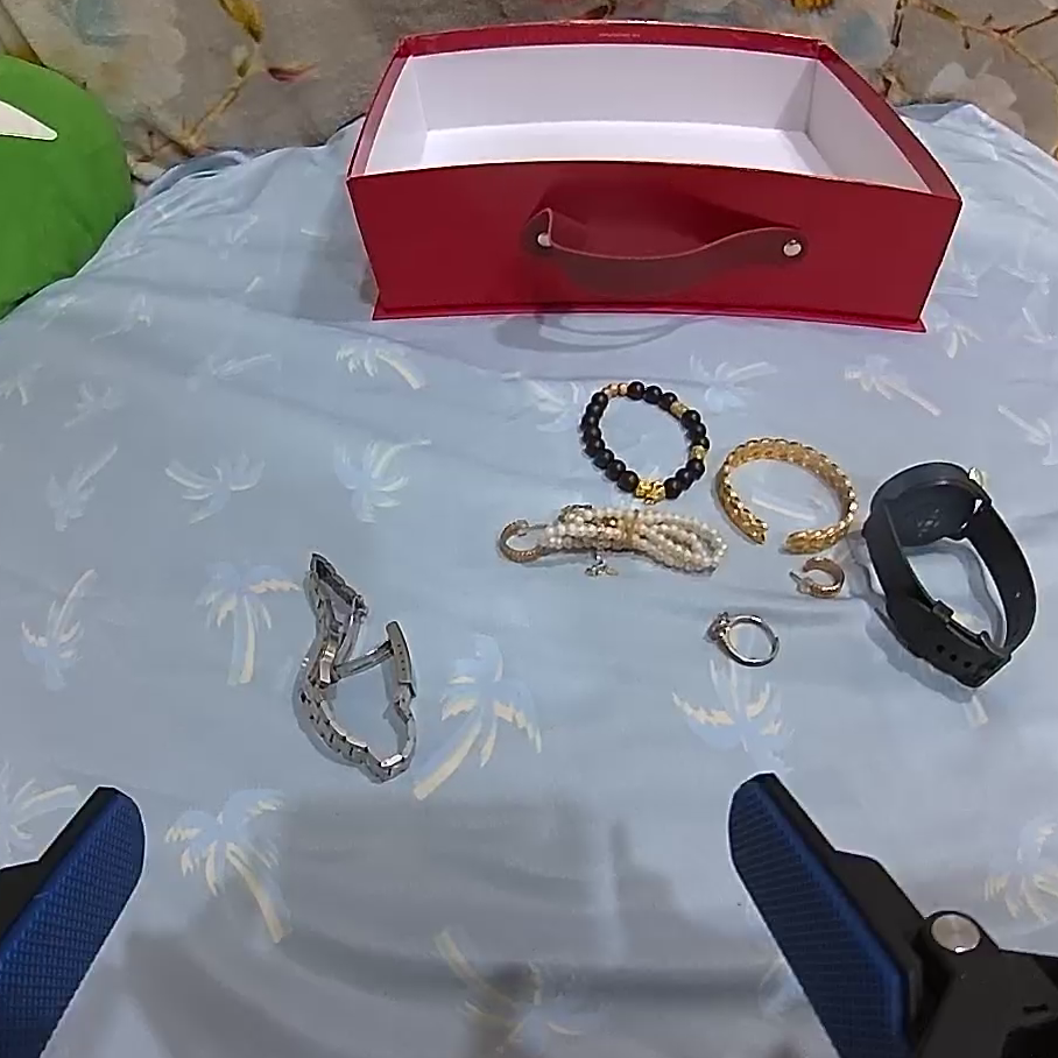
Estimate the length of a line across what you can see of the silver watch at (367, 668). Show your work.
True size ≈ 4.0 cm
Endpoints: (300, 668), (411, 668)
Apparent size = 411 - 300 = 111 px
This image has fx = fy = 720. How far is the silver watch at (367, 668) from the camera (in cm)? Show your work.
Depth = focal length × true size / apparent size = 720 × 4.0 / 111 = 25.9 cm
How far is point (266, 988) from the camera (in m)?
0.182
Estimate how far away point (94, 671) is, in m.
0.262
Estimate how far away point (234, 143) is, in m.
0.579
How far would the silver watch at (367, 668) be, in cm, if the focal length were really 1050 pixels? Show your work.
Depth = focal length × true size / apparent size = 1050 × 4.0 / 111 = 37.8 cm
